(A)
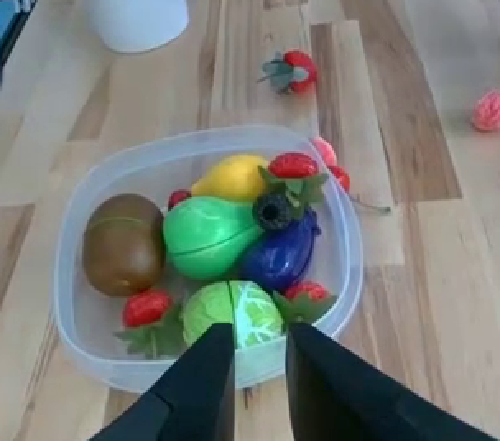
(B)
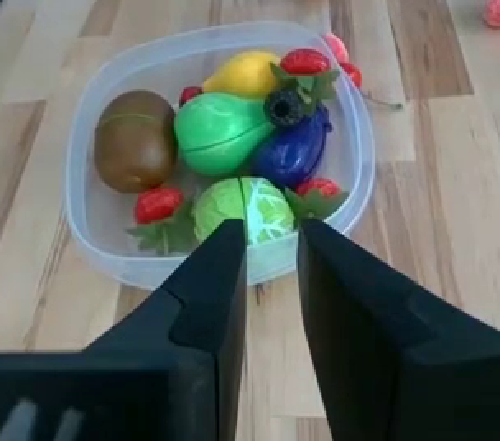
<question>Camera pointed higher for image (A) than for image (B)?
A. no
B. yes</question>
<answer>B.</answer>
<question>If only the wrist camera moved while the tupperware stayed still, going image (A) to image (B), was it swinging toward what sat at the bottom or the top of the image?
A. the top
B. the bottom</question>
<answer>B.</answer>
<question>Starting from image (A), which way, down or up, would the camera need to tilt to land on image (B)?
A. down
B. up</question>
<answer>A.</answer>
